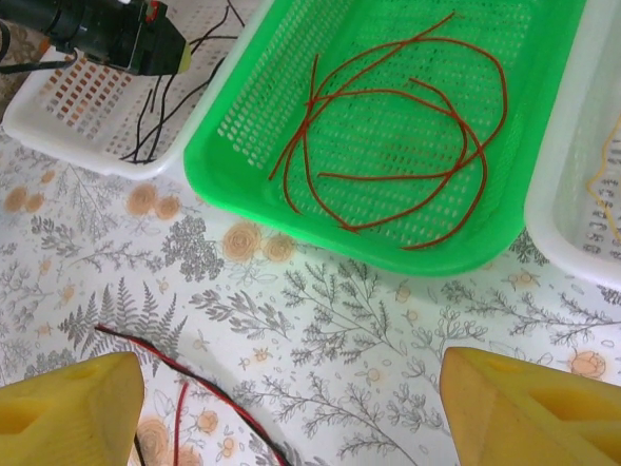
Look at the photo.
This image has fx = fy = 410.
Relative to the green plastic basket @ (333, 10), is the gripper on the right or the left in this photo? Return JSON.
=> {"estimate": "left"}
In the image, which vertical direction moves the gripper toward the white basket @ (589, 91)? Return JSON.
=> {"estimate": "up"}
If the gripper moves right, does it get farther from the white basket @ (589, 91)? Return JSON.
=> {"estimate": false}
In the wrist camera image, which vertical direction is the green plastic basket @ (333, 10) from the white basket @ (589, 91)? Reply with down or up. Return JSON.
=> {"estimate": "up"}
Is the white basket @ (589, 91) farther from the camera or closer to it than the green plastic basket @ (333, 10)? Return JSON.
=> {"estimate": "closer"}
